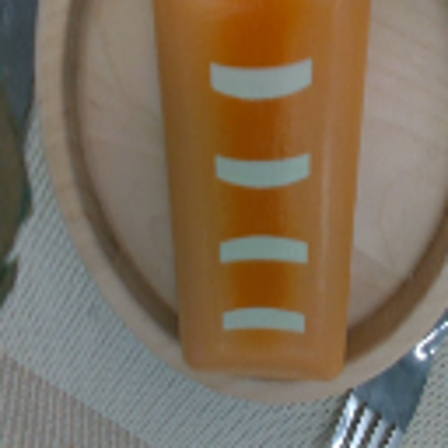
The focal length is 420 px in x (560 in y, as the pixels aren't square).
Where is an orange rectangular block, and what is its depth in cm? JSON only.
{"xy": [260, 99], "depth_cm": 10.1}
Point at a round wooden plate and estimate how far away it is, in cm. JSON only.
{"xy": [99, 82], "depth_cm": 13.0}
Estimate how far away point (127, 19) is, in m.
0.123
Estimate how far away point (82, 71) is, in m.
0.129
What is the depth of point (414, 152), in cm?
12.1
